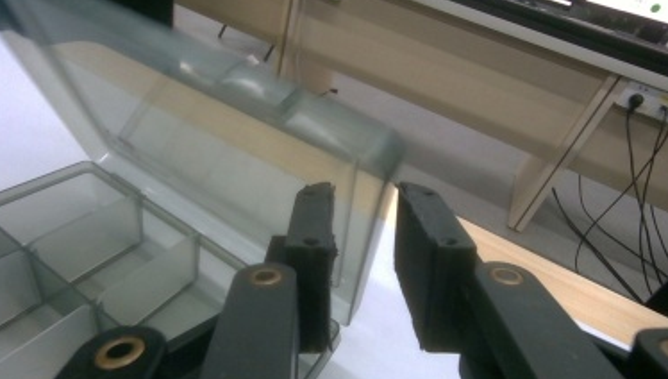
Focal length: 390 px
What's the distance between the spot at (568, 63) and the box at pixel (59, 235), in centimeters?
149.2 centimeters
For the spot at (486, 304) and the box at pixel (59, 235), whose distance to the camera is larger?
The box at pixel (59, 235)
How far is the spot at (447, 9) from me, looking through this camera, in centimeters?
129.7 centimeters
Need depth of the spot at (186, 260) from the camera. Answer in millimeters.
224 millimeters
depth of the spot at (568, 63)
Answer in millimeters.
1287 millimeters
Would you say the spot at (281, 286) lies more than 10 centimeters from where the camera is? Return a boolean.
False
